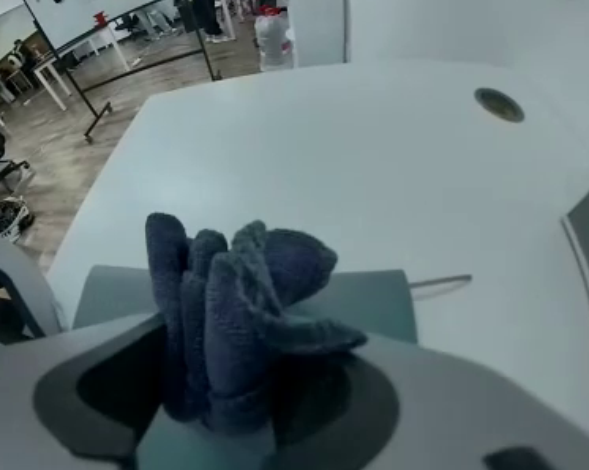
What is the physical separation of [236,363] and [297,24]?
1.452 metres

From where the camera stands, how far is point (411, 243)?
169 mm

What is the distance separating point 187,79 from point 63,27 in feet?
3.944

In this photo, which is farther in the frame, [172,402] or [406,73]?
[406,73]

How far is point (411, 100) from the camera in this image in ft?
0.799

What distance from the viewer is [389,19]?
0.625m

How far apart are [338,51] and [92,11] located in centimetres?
166.7

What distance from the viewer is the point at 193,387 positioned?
0.089 m

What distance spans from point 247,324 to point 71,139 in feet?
8.568

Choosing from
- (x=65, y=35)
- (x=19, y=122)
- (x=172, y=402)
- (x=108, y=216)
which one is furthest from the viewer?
(x=19, y=122)

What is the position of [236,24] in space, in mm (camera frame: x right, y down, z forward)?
(-623, -2988, 2553)

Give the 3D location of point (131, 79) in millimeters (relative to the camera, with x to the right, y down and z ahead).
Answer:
(-1803, -1828, 1956)

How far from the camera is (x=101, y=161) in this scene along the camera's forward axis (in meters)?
1.298

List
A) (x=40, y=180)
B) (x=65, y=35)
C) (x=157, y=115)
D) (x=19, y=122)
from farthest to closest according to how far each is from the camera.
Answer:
(x=19, y=122) → (x=40, y=180) → (x=65, y=35) → (x=157, y=115)

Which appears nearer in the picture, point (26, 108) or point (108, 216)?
point (108, 216)

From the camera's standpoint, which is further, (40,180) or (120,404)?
(40,180)

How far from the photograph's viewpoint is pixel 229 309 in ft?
0.265

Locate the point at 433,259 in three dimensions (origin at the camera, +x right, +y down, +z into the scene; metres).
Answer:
(0.094, 0.018, 0.163)

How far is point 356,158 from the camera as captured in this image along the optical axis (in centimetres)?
20.5

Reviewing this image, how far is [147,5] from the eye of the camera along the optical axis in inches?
34.86

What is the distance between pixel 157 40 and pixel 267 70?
263.6 centimetres

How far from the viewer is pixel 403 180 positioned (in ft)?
0.633
